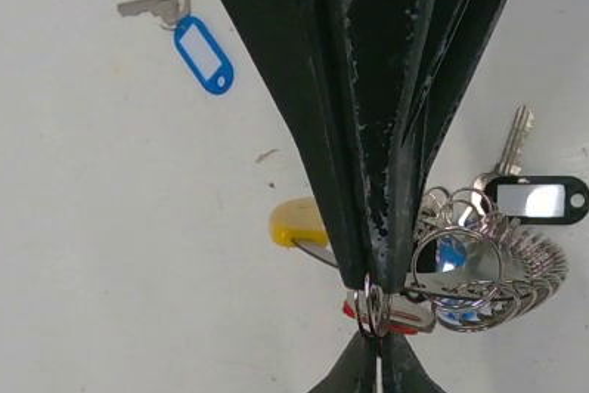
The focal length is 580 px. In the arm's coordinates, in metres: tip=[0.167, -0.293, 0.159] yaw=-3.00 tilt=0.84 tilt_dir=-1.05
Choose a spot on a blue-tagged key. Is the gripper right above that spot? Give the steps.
Blue-tagged key: pixel (197, 45)
Going straight down, the gripper lands at: (497, 279)
Gap right in the picture ≈ -0.170 m
Gap up in the picture ≈ 0.123 m
Picture right, in the arm's axes = (cos(yaw), sin(yaw)) = (cos(-3.00), sin(-3.00)) = (-0.990, -0.141)
Picture up, in the arm's axes = (-sin(yaw), cos(yaw)) = (0.141, -0.990)
Move = gap right × picture right + gap up × picture up = -0.170 × (-0.990, -0.141) + 0.123 × (0.141, -0.990) = (0.186, -0.098) m
Goal = tip + move = (0.167, -0.293) + (0.186, -0.098) = (0.353, -0.391) m
Length of the move = √(0.186² + (-0.098)²) = 0.210 m
Lined up (within 0.02 m)? 0.210 ≥ 0.02, so no
